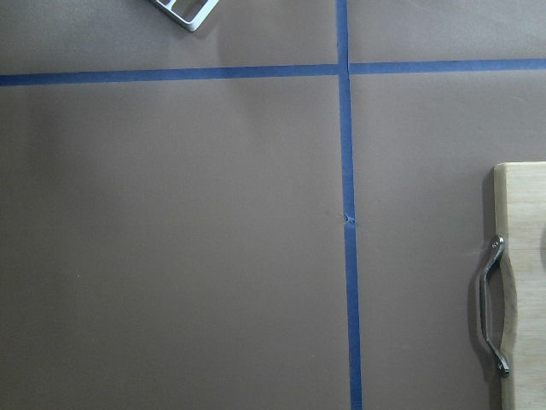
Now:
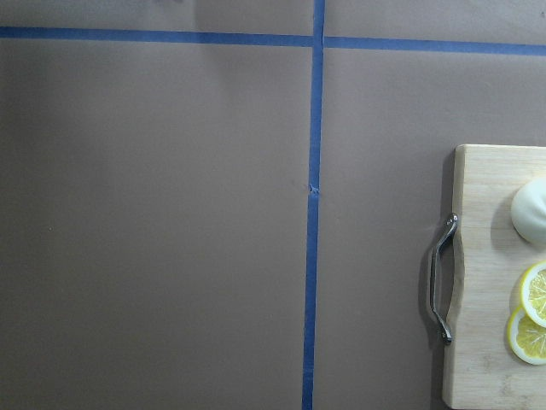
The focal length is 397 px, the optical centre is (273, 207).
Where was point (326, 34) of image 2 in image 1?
[351, 61]
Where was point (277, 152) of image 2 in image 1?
[309, 183]
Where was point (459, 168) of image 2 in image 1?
[500, 188]
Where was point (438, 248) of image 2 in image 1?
[486, 273]
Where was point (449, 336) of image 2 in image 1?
[506, 368]
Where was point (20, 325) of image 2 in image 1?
[49, 380]
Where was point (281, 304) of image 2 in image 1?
[323, 342]
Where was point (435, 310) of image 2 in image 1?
[488, 340]
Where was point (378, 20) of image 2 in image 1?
[403, 44]
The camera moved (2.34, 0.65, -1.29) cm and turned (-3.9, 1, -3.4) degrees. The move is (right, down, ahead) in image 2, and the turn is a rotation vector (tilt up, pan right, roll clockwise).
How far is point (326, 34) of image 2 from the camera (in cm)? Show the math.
Match in image 1: (351, 61)
Lens distortion: small
With the camera's turn undone = (351, 61) rotated by (3.9, -1, 3.4) degrees = (355, 35)
Shift in x = 355 − 326 = 29 px
Pixels from centre = 355 − 273 = 82 px
Depth = (focal length × move right − pixels from centre × move ahead) / shift = (397 × 2.34 − 82 × (-1.29)) / 29 = (928.98 − (-105.78)) / 29 = 1034.76 / 29 = 35.7 cm
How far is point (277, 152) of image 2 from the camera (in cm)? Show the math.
Match in image 1: (309, 183)
Lens distortion: small
With the camera's turn undone = (309, 183) rotated by (3.9, -1, 3.4) degrees = (304, 158)
Shift in x = 304 − 277 = 27 px
Pixels from centre = 304 − 273 = 31 px
Depth = (focal length × move right − pixels from centre × move ahead) / shift = (397 × 2.34 − 31 × (-1.29)) / 27 = (928.98 − (-39.99)) / 27 = 968.97 / 27 = 35.9 cm
